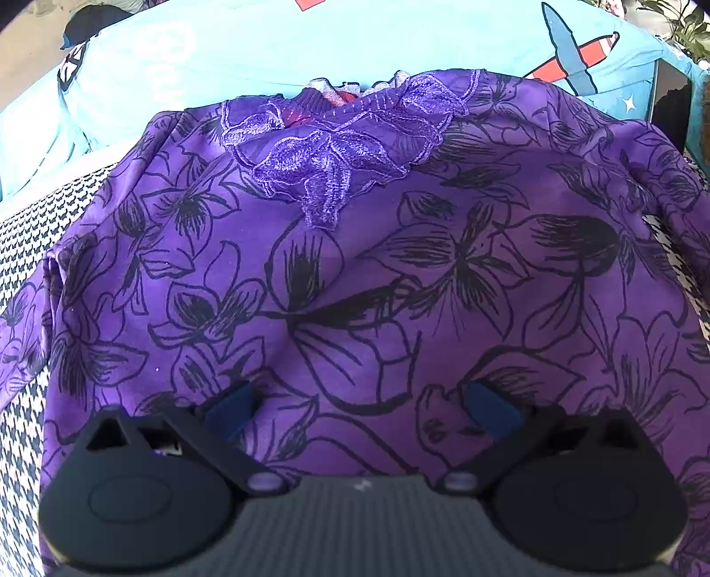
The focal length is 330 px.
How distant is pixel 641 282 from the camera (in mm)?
147

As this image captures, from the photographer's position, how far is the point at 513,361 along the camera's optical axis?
150 millimetres

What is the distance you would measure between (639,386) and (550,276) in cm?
8.5

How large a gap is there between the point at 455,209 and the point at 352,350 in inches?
4.26

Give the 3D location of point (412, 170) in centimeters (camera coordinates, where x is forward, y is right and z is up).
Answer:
(22.4, 3.6, 9.8)

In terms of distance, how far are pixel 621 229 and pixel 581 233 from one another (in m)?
0.030

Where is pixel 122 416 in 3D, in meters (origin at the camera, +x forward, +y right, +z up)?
(0.075, -0.071, -0.033)

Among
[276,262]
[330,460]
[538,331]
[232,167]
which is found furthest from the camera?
[232,167]

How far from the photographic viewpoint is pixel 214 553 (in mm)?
40

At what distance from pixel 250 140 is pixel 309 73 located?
0.459ft

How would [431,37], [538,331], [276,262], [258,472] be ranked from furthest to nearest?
[431,37], [276,262], [538,331], [258,472]

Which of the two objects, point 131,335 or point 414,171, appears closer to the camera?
point 131,335

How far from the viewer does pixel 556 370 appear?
14.4cm

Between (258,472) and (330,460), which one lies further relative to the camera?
(330,460)

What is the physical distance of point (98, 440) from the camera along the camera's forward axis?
0.214ft

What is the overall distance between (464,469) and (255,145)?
0.785 ft

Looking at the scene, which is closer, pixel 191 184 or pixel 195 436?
pixel 195 436

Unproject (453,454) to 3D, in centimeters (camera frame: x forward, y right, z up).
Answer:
(13.3, 4.0, -6.6)

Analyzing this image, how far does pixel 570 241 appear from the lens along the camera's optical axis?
0.574 ft

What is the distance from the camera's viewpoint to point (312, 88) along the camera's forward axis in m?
0.231

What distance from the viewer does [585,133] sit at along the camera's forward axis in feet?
0.794

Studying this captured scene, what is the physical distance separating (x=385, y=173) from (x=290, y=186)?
0.068 meters

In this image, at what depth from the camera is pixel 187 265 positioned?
0.646 ft
